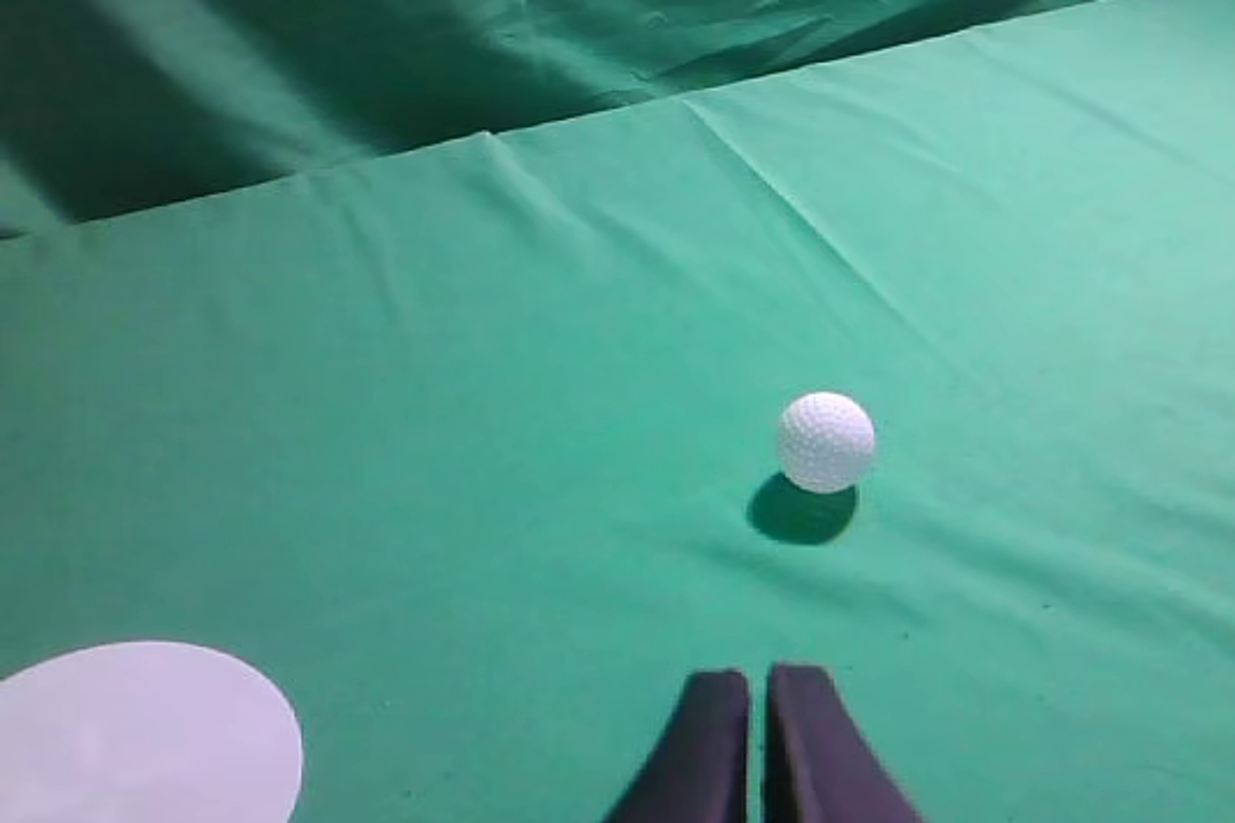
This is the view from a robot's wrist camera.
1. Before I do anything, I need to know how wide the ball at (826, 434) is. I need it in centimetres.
Around 3.7 centimetres, I'd say.
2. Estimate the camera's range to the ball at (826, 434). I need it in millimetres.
Maybe 439 millimetres.
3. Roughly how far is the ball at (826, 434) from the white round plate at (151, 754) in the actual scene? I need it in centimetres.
About 25.5 centimetres apart.
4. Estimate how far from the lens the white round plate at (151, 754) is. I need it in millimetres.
370 millimetres or so.
